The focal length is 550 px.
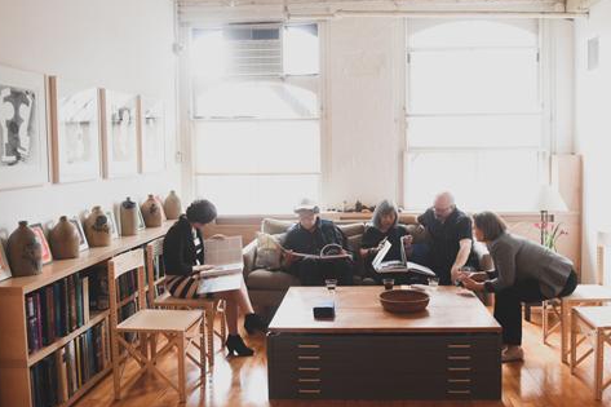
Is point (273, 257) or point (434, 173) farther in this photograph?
point (434, 173)

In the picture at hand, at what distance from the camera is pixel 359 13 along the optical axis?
642 cm

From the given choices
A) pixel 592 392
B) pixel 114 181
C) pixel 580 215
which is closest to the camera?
pixel 592 392

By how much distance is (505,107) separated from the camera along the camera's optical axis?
6.74m

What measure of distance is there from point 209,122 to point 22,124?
132 inches

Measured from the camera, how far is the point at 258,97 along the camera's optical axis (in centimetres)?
698

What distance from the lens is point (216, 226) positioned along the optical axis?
22.4 ft

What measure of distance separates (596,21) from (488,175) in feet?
6.81

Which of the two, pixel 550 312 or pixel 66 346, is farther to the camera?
pixel 550 312

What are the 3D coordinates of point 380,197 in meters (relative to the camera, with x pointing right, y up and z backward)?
(0.93, 0.08, -6.82)

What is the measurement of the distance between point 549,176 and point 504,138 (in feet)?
2.32

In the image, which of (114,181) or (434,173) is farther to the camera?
(434,173)

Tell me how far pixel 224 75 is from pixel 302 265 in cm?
298

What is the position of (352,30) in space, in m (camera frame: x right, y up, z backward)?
(0.57, 2.12, -6.73)

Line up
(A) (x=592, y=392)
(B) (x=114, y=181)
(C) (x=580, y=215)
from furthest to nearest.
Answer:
(C) (x=580, y=215) → (B) (x=114, y=181) → (A) (x=592, y=392)

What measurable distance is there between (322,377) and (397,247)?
79.9 inches

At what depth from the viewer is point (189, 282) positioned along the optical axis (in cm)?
455

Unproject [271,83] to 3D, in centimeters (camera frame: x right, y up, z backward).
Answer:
(-42, 150, -694)

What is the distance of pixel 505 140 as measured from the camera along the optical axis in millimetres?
6729

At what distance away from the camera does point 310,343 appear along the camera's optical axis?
3713 mm

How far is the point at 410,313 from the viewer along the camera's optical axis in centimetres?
387

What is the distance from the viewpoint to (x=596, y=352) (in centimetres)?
364

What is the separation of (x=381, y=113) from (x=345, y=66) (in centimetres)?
72
